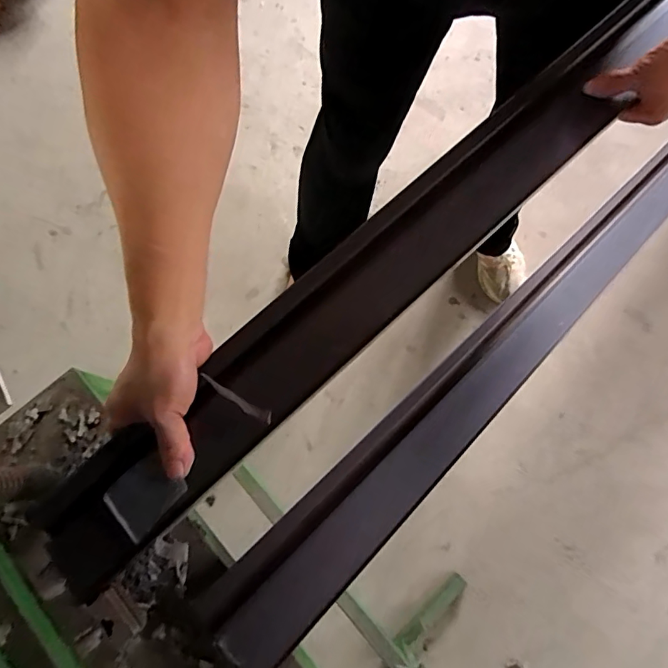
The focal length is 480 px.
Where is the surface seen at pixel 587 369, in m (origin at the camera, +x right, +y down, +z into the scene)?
(0.623, 0.087, 1.155)

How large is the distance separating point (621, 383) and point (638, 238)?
484mm

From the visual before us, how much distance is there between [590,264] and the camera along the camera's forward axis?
72.7 cm

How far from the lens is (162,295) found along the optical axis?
375 mm

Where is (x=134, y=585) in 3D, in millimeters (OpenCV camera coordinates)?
(-193, 244, 474)

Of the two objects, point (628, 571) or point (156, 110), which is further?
point (628, 571)

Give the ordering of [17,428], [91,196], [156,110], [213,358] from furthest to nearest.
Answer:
[91,196] → [17,428] → [213,358] → [156,110]

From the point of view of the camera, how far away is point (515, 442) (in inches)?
45.60

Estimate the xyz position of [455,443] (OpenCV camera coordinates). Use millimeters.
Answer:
(143, 128, 559)

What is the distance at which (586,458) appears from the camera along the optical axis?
1100mm

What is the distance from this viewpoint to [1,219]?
128.8 cm

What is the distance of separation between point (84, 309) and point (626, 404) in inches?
52.78

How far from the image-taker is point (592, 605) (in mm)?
1009

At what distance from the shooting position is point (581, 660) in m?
0.987

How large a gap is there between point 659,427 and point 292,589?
1.010 m

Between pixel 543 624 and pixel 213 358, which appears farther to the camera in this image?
pixel 543 624

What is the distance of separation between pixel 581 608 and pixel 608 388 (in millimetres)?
484

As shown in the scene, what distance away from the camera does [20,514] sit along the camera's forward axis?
1.636 ft

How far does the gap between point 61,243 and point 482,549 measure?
1.302 meters

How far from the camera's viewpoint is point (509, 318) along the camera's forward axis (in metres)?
0.655

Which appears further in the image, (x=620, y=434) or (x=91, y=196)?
(x=91, y=196)

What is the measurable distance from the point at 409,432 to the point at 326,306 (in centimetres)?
19.7

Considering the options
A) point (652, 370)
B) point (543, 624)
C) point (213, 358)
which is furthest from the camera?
point (652, 370)
